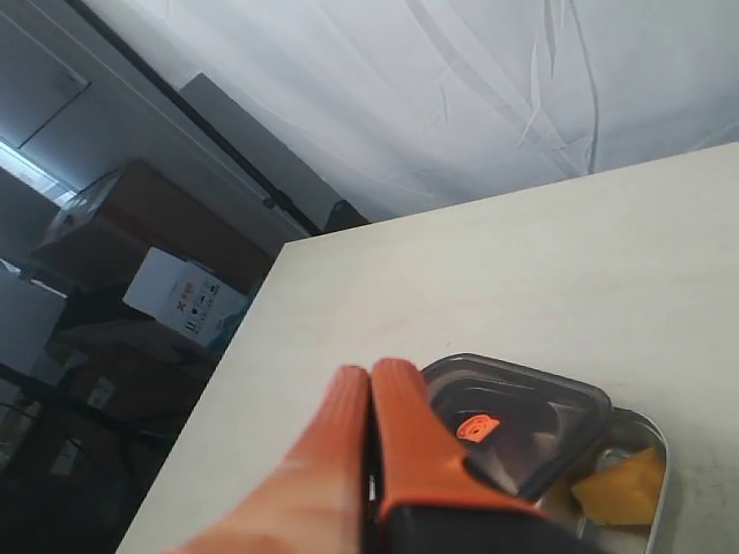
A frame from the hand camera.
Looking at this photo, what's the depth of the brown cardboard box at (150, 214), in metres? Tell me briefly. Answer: 1.88 m from the camera.
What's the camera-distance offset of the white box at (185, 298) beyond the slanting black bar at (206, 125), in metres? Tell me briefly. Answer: 0.67 m more distance.
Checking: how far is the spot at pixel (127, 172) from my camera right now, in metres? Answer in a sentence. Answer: The spot at pixel (127, 172) sits about 1.86 m away.
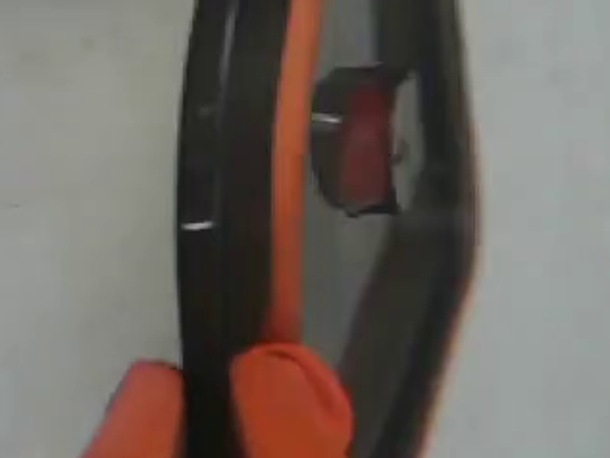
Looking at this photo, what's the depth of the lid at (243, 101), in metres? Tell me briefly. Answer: 0.12 m from the camera.
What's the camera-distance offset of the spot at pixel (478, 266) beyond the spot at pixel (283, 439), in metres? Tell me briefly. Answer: 0.27 m more distance.
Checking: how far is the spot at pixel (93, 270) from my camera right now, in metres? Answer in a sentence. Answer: The spot at pixel (93, 270) sits about 0.28 m away.
